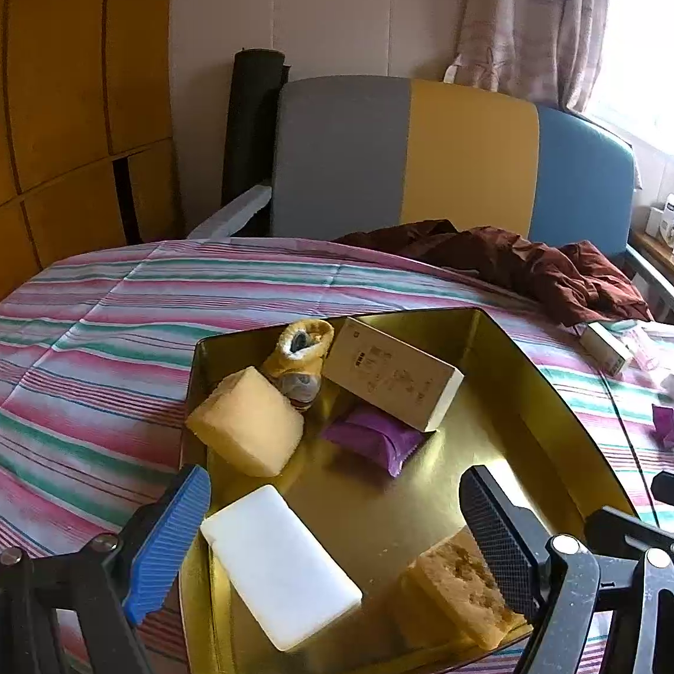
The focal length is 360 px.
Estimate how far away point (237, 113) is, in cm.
91.1
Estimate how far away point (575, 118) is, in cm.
71.9
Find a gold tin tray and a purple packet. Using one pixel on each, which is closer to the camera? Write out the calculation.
Gold tin tray: at (507, 419), depth ~ 29.9 cm
Purple packet: at (369, 433), depth ~ 25.5 cm
Depths: 25.5 < 29.9
Closer: purple packet
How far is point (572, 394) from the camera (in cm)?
32.8
